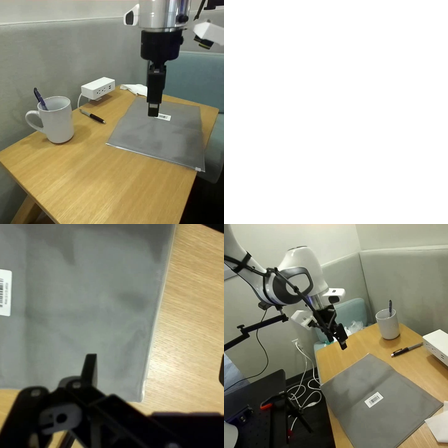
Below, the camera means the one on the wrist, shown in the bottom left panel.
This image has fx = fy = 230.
The segment joining the pouch seen at 94,302 and pixel 137,375 has a length of 123 millimetres.
The 3D distance between pixel 85,315 and pixel 161,242 comes to 127 millimetres.
Seen from the camera, pixel 161,242 lies at a depth of 267 millimetres.
